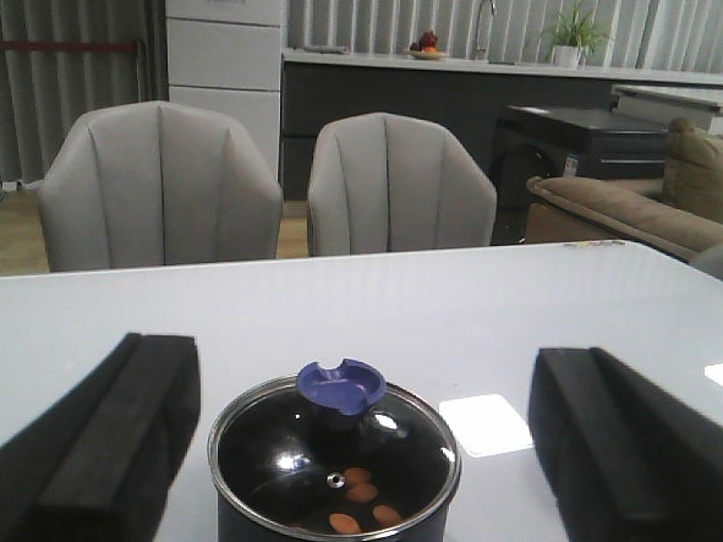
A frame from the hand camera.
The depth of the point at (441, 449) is 0.42 metres.
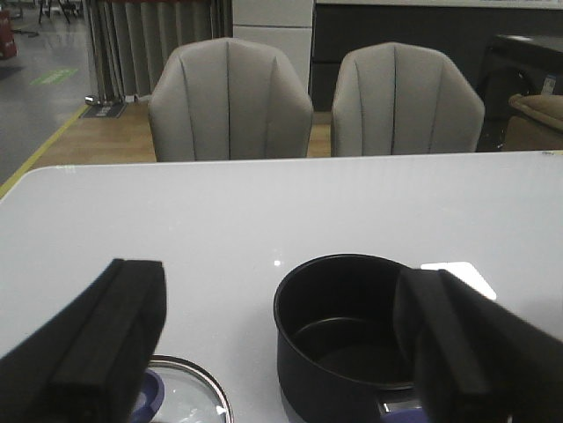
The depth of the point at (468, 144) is 1.32 metres.
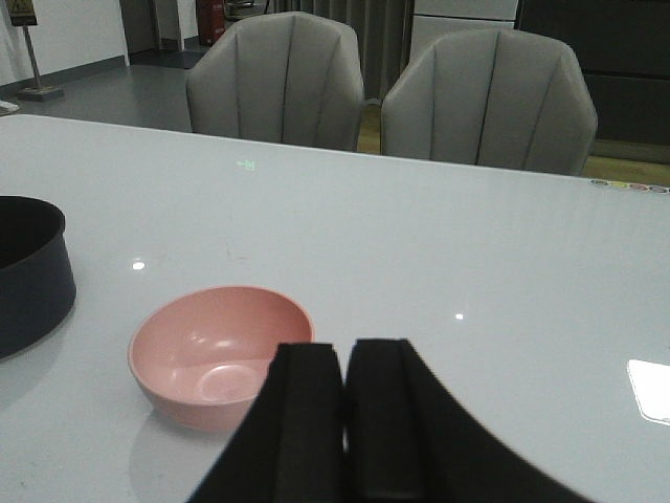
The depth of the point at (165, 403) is 0.35 metres.
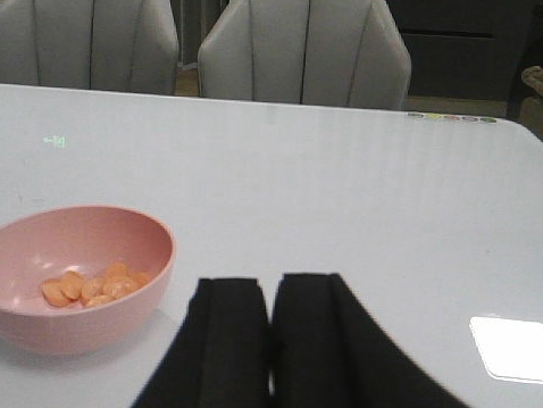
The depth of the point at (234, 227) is 0.54 metres.
